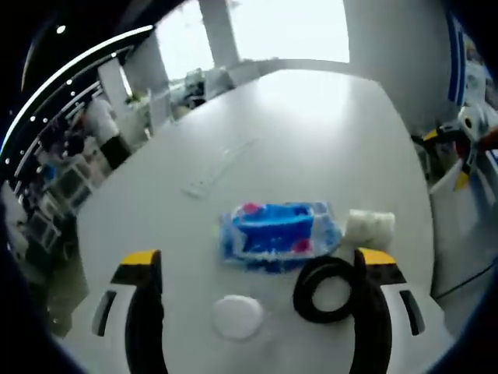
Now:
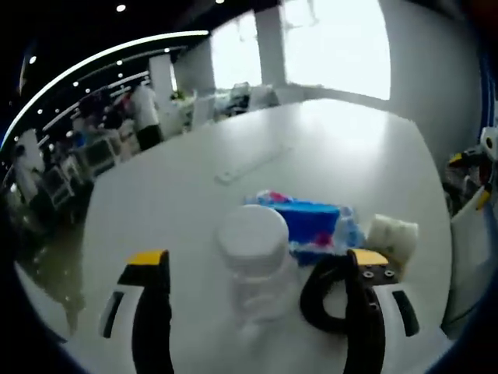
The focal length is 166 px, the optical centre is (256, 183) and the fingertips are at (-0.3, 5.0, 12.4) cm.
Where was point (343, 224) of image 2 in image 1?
[319, 223]
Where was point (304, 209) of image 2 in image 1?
[279, 222]
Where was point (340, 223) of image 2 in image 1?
[315, 222]
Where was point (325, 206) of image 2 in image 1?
[298, 214]
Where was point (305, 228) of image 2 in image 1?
[284, 239]
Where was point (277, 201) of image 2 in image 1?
[251, 214]
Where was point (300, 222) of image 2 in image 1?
[278, 234]
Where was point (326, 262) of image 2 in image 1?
[311, 263]
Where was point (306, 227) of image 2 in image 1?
[284, 237]
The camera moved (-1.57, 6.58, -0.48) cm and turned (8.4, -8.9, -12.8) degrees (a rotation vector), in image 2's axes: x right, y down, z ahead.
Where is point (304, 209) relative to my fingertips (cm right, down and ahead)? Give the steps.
Match in image 1: (279, 222)
Lens distortion: small
Corrected for the turn = (279, 222) rotated by (-8.4, 8.9, 12.8) degrees = (295, 258)
Shift in y = 258 - 209 = 49 px
Pixels from centre = 258 - 183 = 75 px
Depth = (focal length * move down - pixels from centre * move ahead) / shift = (166 * 6.58 - 75 * (-0.48)) / 49 = (1092.28 - (-36)) / 49 = 1128.28 / 49 = 23.0 cm
Right of the camera: about 7.0 cm
Down from the camera: about 3.8 cm
From the fingertips = (right, down, depth) - fingertips = (7.0, 3.8, 23.0) - (-0.3, 5.0, 12.4) = (7.3, -1.2, 10.6) cm
If I closed now, would that point be between the fingertips? no
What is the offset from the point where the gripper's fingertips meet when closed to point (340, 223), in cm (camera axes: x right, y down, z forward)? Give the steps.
Match in image 1: (315, 222)
Lens distortion: significant, but it mostly cancels in the depth
Corrected for the turn = (315, 222) rotated by (-8.4, 8.9, 12.8) degrees = (335, 269)
Shift in y = 269 - 223 = 46 px
Pixels from centre = 269 - 183 = 86 px
Depth = (focal length * move down - pixels from centre * move ahead) / shift = (166 * 6.58 - 86 * (-0.48)) / 46 = (1092.28 - (-41.28)) / 46 = 1133.56 / 46 = 24.6 cm
Right of the camera: about 14.0 cm
Down from the camera: about 6.6 cm
From the fingertips = (right, down, depth) - fingertips = (14.0, 6.6, 24.6) - (-0.3, 5.0, 12.4) = (14.3, 1.6, 12.2) cm
If I closed now, would that point be between the fingertips? no
